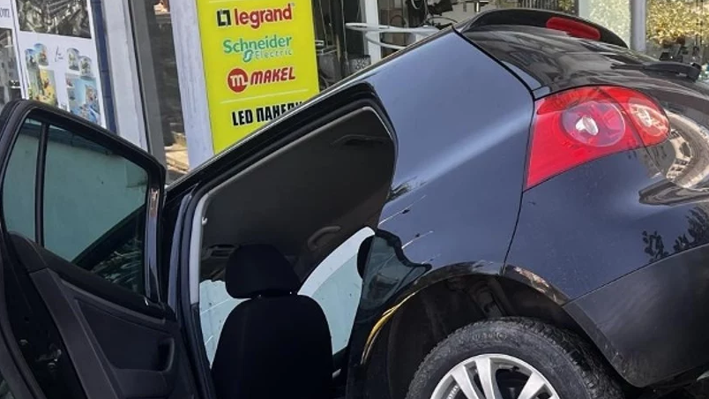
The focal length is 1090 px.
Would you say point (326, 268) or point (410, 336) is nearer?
point (410, 336)

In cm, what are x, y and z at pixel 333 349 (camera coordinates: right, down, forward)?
(-7, 54, 400)

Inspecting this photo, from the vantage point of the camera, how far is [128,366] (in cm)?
354

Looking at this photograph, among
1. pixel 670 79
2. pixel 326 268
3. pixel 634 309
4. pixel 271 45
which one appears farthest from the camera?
pixel 271 45

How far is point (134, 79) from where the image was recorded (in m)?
6.30

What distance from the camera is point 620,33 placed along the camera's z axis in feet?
25.8

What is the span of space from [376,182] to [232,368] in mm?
927

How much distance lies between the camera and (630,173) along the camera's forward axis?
2.87 m

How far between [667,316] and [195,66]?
12.1ft

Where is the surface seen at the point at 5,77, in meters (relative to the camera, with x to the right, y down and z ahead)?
(-2.12, -0.75, 7.22)

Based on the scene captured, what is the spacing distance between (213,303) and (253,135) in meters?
0.63

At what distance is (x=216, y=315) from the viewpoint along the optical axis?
13.5ft

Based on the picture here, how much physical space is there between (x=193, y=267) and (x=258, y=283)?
0.24 meters

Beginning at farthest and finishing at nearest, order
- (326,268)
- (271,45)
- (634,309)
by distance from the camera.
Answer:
(271,45)
(326,268)
(634,309)

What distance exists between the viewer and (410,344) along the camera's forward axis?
11.1ft

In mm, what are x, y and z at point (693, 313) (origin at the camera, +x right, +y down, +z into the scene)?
(878, 297, 2738)

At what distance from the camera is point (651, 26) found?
26.8 feet

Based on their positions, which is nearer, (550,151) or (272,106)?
(550,151)

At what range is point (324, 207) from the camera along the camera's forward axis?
14.5 feet

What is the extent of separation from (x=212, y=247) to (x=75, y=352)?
1.12m

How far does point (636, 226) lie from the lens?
9.15 feet

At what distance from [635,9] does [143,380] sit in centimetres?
549

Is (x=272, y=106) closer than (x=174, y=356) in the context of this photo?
No
